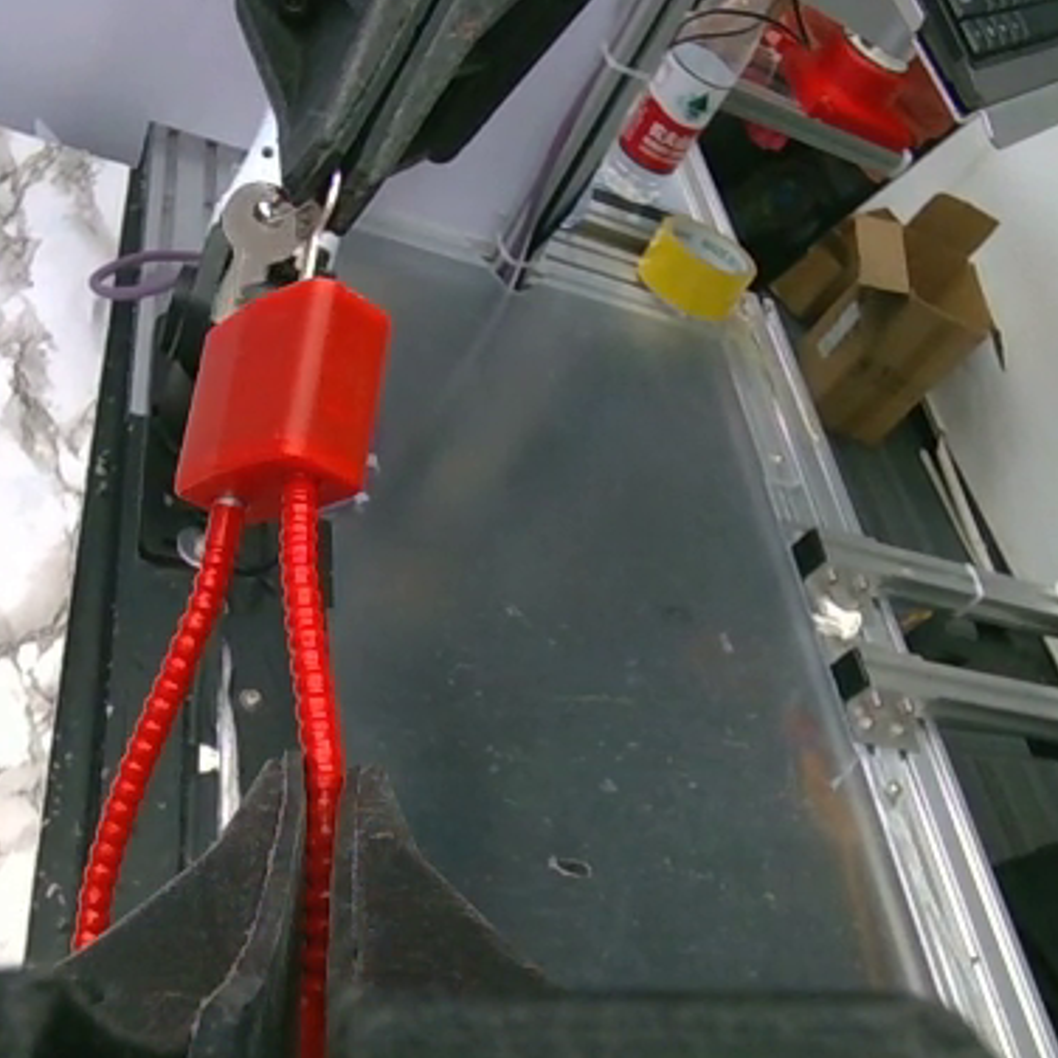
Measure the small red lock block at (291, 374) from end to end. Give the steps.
Actual size: about 3.7 cm
Endpoints: (261, 518), (312, 279)
Size in the image = sqrt((312 - 261)^2 + (518 - 279)^2) = 244 px
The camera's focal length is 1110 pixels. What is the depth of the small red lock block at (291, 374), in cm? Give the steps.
Depth = focal length * actual size / size in the image = 1110 * 3.7 / 244 = 16.8 cm
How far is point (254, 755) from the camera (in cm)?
56.8
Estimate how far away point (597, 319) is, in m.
0.92
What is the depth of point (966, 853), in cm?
72.9
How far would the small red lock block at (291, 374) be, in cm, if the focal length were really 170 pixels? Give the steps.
Depth = focal length * actual size / size in the image = 170 * 3.7 / 244 = 2.6 cm
